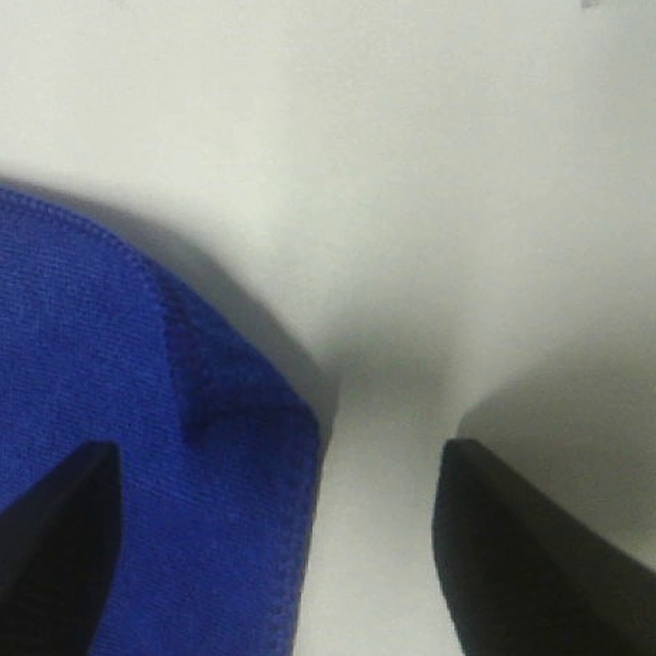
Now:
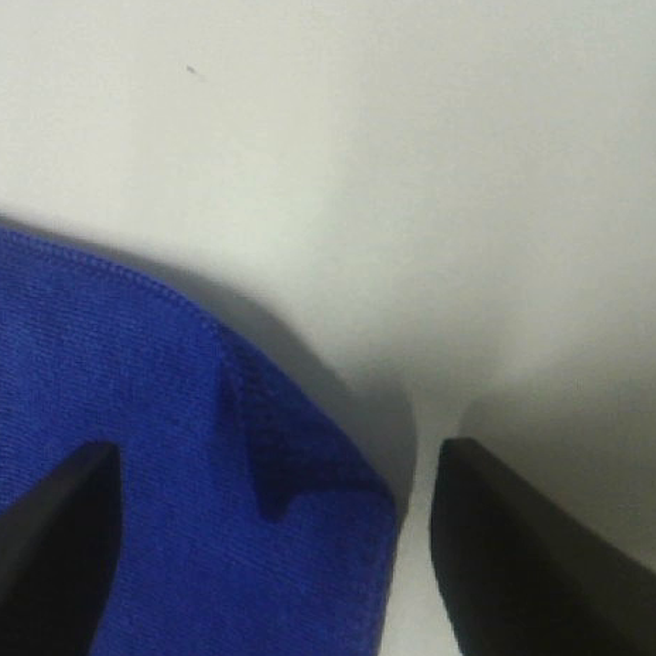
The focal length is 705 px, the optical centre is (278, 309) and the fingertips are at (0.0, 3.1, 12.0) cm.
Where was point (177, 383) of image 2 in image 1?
[103, 320]
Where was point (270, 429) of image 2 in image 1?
[194, 356]
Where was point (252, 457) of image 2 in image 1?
[179, 387]
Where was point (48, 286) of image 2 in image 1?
out of view
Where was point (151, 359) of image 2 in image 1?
[76, 297]
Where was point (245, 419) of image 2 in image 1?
[169, 348]
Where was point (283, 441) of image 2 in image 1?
[207, 368]
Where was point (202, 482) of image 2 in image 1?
[132, 419]
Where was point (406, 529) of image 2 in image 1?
[331, 452]
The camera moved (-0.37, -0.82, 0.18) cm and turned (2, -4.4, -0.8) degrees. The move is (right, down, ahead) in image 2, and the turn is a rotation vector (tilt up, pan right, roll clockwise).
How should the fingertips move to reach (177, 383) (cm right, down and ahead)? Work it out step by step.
Match in image 1: (103, 320)
Lens distortion: small
Without the rotation = (103, 320) rotated by (-2, 4.4, 0.8) degrees = (159, 342)
Shift in y = 342 - 383 = -41 px
Pixels from centre = 342 - 309 = 33 px
Depth = (focal length * move down - pixels from centre * move ahead) / shift = (705 * (-0.82) - 33 * 0.18) / (-41) = (-578.1 - 5.94) / (-41) = -584.04 / (-41) = 14.2 cm
Right of the camera = (x - centre x) * depth / focal length = (177 - 278) * 14.2 / 705 = -2.0 cm
Down from the camera = (y - centre y) * depth / focal length = (383 - 309) * 14.2 / 705 = 1.5 cm
Offset = (right, down, depth) - fingertips = (-2.0, 1.5, 14.2) - (0.0, 3.1, 12.0) = (-2.0, -1.6, 2.2) cm
Between the fingers? no
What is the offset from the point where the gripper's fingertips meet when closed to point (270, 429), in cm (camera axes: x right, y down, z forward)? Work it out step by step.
Match in image 1: (194, 356)
Lens distortion: small
Without the rotation = (194, 356) rotated by (-2, 4.4, 0.8) degrees = (248, 380)
Shift in y = 380 - 429 = -49 px
Pixels from centre = 380 - 309 = 71 px
Depth = (focal length * move down - pixels from centre * move ahead) / shift = (705 * (-0.82) - 71 * 0.18) / (-49) = (-578.1 - 12.78) / (-49) = -590.88 / (-49) = 12.1 cm
Right of the camera = (x - centre x) * depth / focal length = (270 - 278) * 12.1 / 705 = -0.1 cm
Down from the camera = (y - centre y) * depth / focal length = (429 - 309) * 12.1 / 705 = 2.1 cm
Offset = (right, down, depth) - fingertips = (-0.1, 2.1, 12.1) - (0.0, 3.1, 12.0) = (-0.1, -1.0, 0.1) cm
Between the fingers? yes
